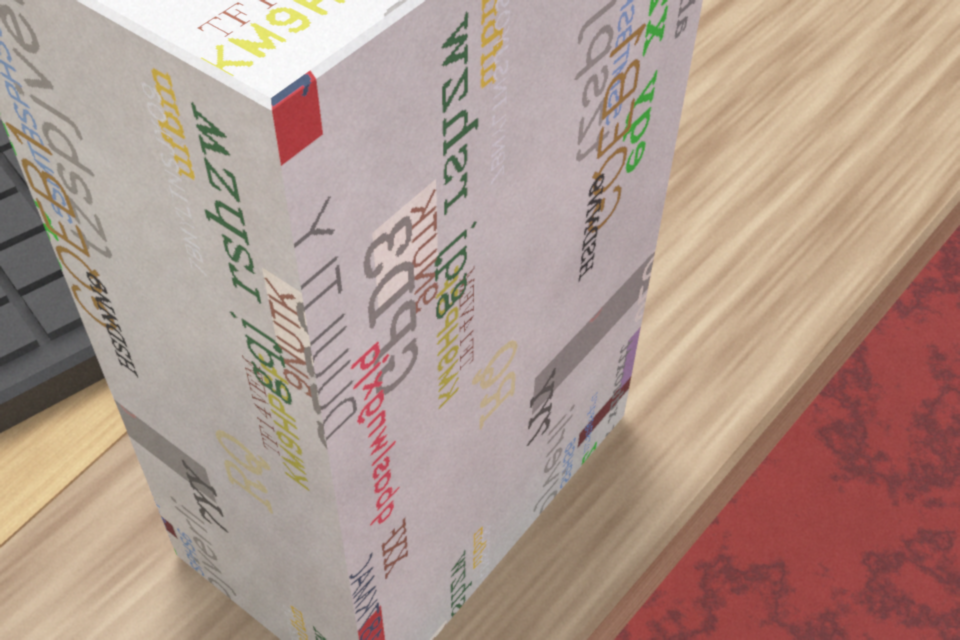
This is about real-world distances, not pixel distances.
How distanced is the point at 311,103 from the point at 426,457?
9.2cm

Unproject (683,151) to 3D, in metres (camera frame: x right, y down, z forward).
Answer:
(0.066, -0.055, 0.368)

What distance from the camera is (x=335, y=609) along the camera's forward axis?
217 millimetres

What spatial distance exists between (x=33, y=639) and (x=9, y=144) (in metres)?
0.155

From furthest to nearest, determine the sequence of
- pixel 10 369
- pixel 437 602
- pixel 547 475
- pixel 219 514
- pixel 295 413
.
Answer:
1. pixel 10 369
2. pixel 547 475
3. pixel 437 602
4. pixel 219 514
5. pixel 295 413

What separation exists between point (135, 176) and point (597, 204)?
0.089m

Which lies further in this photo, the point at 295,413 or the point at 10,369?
the point at 10,369

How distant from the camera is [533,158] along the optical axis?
17.7cm

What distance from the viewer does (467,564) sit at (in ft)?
0.828

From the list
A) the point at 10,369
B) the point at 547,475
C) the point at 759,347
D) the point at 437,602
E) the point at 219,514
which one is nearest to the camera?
the point at 219,514

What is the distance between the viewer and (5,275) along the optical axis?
31.0 centimetres

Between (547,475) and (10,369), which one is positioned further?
(10,369)

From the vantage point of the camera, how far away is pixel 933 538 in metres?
1.076

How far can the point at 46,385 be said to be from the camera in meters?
0.291

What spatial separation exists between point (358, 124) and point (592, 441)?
0.168 m

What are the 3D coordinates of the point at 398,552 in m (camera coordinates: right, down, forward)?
(-0.015, 0.044, 0.213)

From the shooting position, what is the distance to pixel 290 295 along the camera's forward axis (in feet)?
0.472

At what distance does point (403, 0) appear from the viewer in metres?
0.130

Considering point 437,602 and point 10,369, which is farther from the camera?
point 10,369

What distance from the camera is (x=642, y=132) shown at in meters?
0.209

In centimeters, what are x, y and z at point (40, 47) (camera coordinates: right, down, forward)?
(-5.6, -3.5, 14.5)

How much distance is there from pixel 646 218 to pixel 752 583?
0.877 meters

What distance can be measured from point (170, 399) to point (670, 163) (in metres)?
0.108
